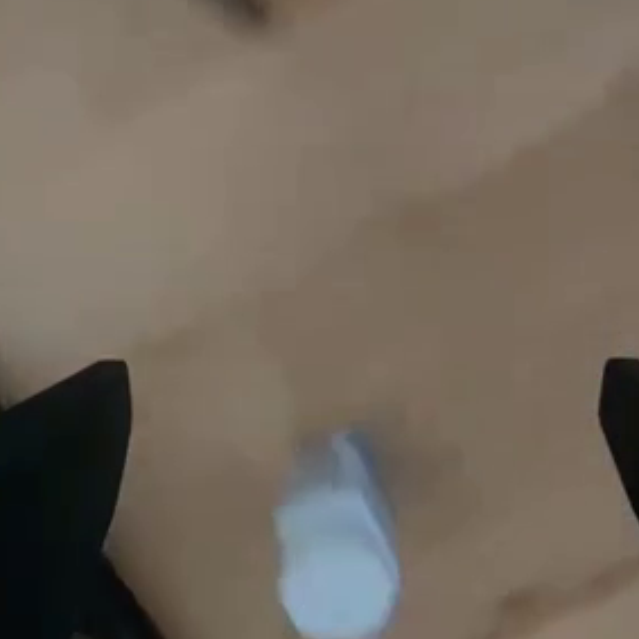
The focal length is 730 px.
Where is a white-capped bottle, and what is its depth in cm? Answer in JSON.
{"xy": [339, 543], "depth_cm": 24.7}
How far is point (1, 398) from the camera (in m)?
0.328
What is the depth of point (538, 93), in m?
0.296
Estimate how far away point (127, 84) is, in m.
0.302
